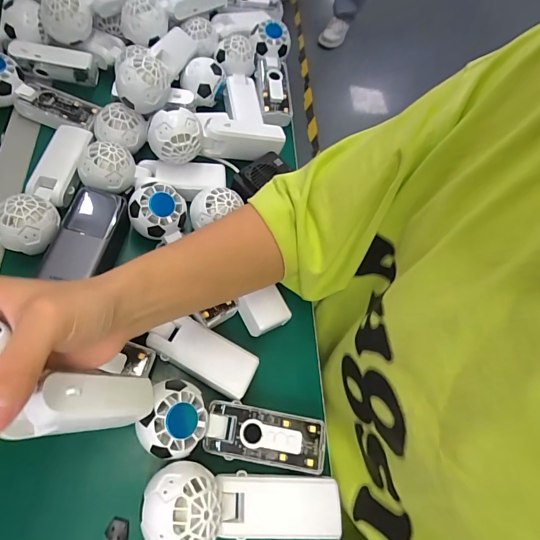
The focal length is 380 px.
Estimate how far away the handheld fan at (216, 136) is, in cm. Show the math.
Opposite edges: (147, 137), (284, 132)
Actual span ≈ 16.8 cm
Span in the image = sqrt((284 - 147)^2 + (137 - 132)^2) = 137 px
Distance = focal length * actual span / span in the image = 380 * 16.8 / 137 = 46.6 cm
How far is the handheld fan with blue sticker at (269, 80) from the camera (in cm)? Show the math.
Opposite edges: (270, 19), (274, 125)
Actual span ≈ 15.5 cm
Span in the image = sqrt((274 - 270)^2 + (125 - 19)^2) = 106 px
Distance = focal length * actual span / span in the image = 380 * 15.5 / 106 = 55.6 cm
